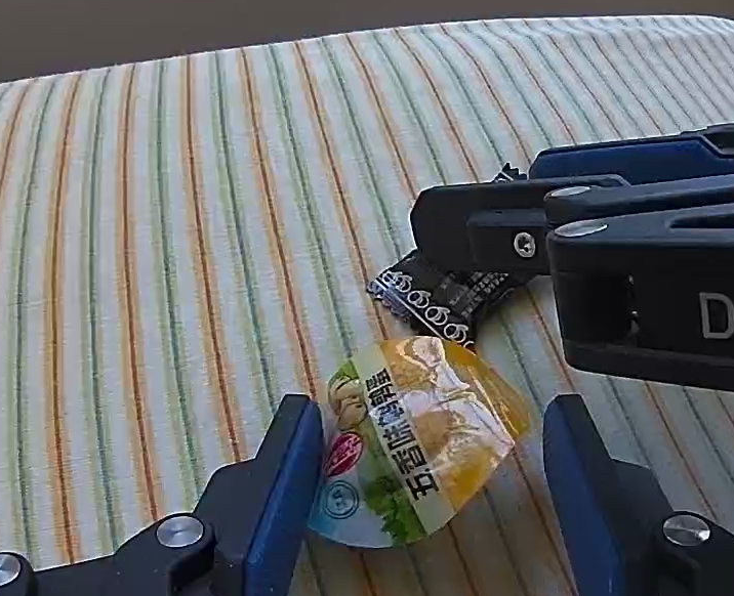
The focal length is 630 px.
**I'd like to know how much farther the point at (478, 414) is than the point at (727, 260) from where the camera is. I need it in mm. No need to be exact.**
Approximately 62 millimetres.

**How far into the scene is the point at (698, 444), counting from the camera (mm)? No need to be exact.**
134 millimetres from the camera.

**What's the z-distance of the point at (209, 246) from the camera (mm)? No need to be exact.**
Roughly 157 millimetres from the viewpoint.

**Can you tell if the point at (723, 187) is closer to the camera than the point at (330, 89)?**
yep

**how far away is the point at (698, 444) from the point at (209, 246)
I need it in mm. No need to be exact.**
About 130 millimetres, straight-line.

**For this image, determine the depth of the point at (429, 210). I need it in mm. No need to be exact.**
It's 142 millimetres away.

